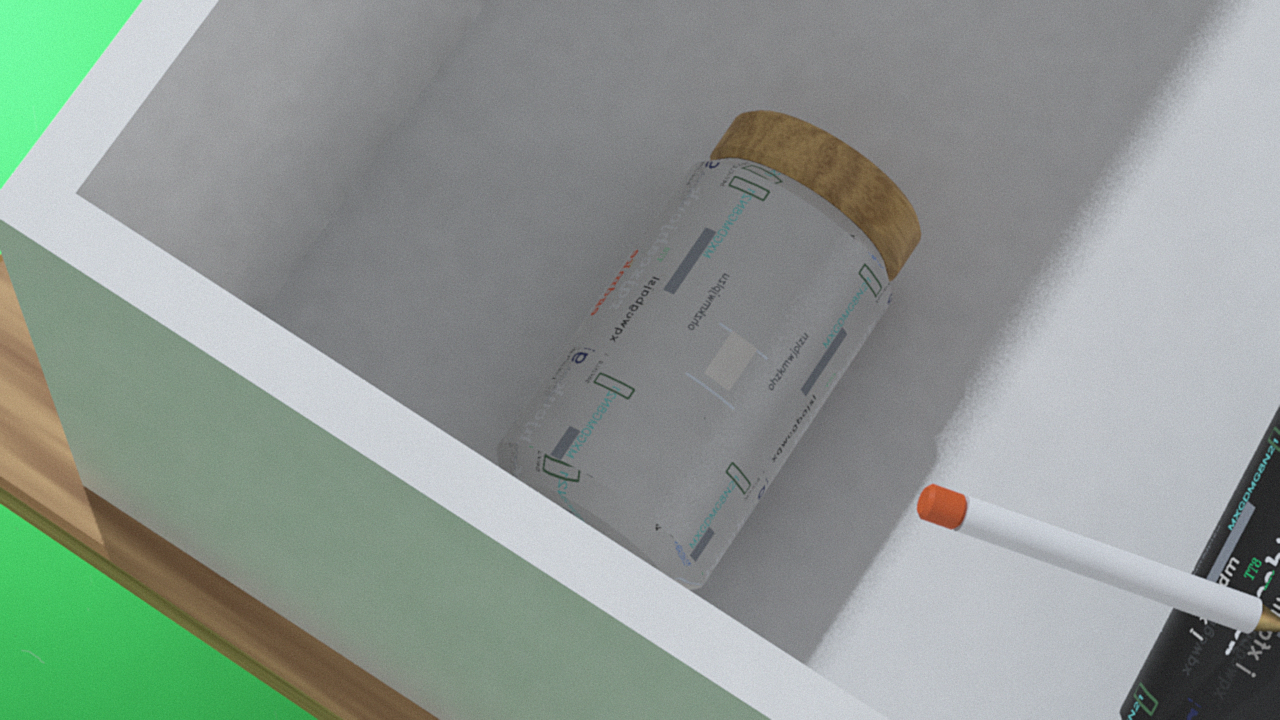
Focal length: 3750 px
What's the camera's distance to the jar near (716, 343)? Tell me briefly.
Somewhere near 90.7 cm.
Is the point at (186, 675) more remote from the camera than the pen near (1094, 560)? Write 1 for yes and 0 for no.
1
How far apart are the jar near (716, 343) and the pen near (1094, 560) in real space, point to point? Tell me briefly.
Roughly 14.8 cm in a straight line.
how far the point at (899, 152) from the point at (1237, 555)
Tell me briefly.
20.5 cm
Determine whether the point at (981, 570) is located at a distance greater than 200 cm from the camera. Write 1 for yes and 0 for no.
0
